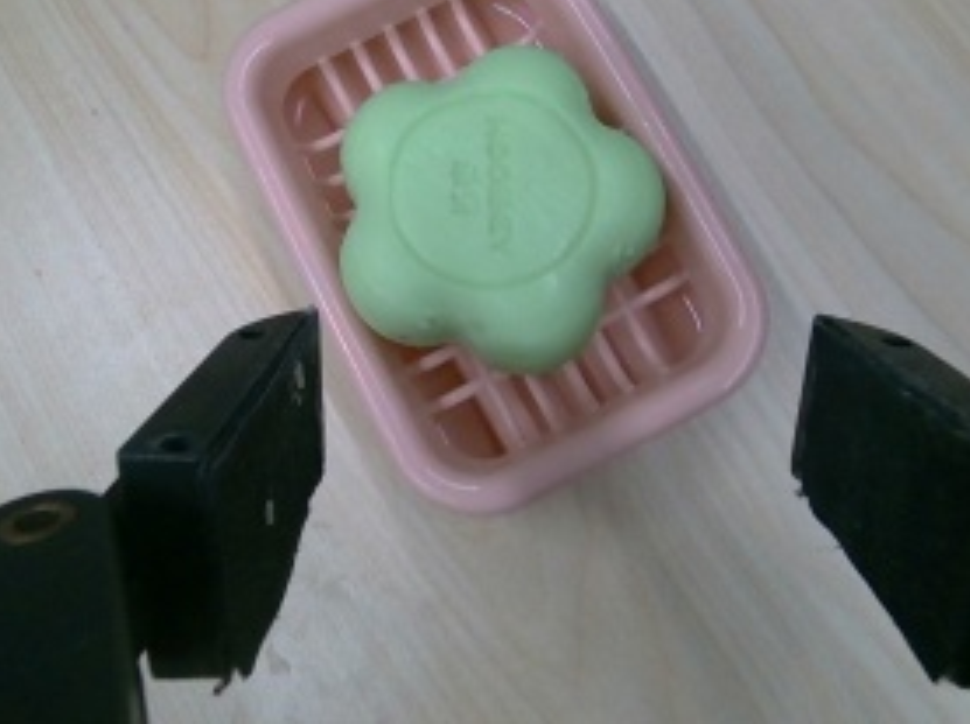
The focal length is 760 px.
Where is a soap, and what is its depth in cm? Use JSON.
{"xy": [502, 211], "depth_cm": 14.2}
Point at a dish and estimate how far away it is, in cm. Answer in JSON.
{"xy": [271, 57], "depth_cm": 17.1}
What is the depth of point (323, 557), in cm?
18.4
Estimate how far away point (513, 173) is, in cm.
14.3
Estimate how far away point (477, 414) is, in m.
0.17
